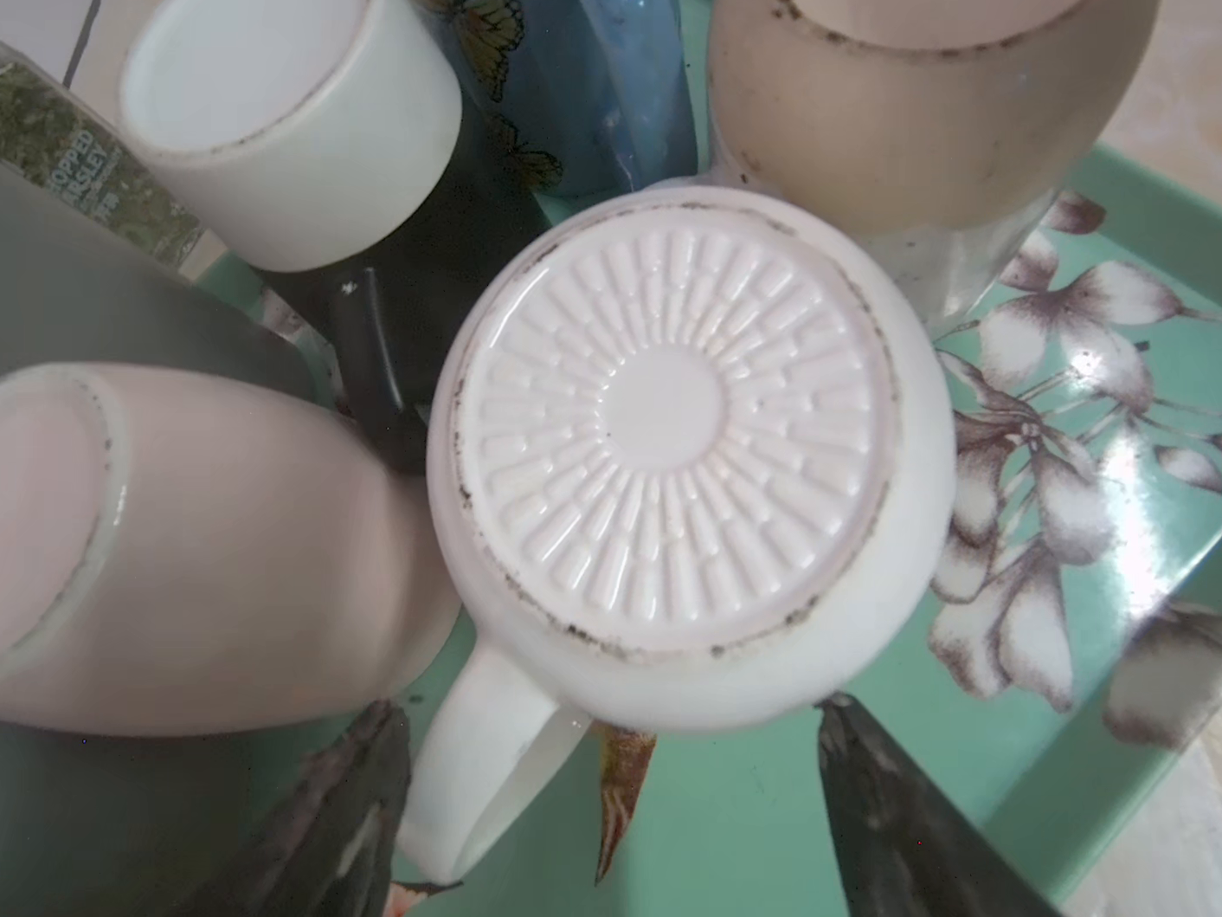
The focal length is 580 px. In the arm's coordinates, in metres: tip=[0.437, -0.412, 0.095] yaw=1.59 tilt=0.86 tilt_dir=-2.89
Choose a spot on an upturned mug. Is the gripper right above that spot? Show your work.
Upturned mug: at (674, 448)
Spot straight below the gripper: (603, 739)
Gap right in the picture ~ 0.017 m
Gap up in the picture ~ 0.040 m
Picture right, in the arm's axes = (cos(yaw), sin(yaw)) = (cos(1.59), sin(1.59)) = (-0.019, 1.000)
Picture up, in the arm's axes = (-sin(yaw), cos(yaw)) = (-1.000, -0.019)
Move = gap right * picture right + gap up * picture up = 0.017 * (-0.019, 1.000) + 0.040 * (-1.000, -0.019) = (-0.040, 0.016) m
Target = tip + move = (0.437, -0.412) + (-0.040, 0.016) = (0.397, -0.396) m
Length of the move = sqrt((-0.040)**2 + 0.016**2) = 0.043 m
Lined up (within 0.02 m)? 0.043 >= 0.02, so no
